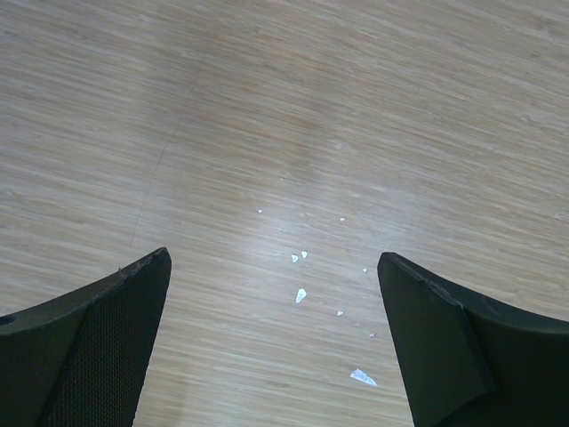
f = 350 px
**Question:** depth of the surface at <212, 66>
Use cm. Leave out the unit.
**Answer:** 30.6

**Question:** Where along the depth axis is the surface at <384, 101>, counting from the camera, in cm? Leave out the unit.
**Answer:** 32.2

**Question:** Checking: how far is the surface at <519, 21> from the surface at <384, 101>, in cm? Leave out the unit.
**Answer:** 14.0

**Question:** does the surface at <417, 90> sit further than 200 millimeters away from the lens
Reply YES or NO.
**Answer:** YES

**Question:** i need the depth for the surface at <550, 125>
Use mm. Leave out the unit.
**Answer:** 337

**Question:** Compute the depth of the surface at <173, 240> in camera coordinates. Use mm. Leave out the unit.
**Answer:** 339

